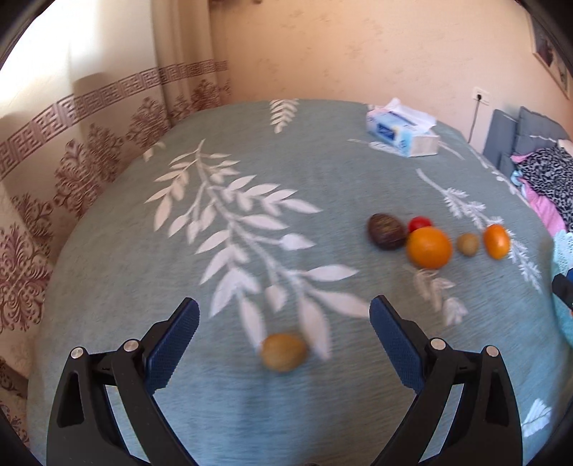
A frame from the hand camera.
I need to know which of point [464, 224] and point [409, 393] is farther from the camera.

Point [464, 224]

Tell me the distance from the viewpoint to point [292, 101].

45.5 cm

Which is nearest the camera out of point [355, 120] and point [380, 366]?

Point [380, 366]

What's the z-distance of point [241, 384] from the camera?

11.7 cm

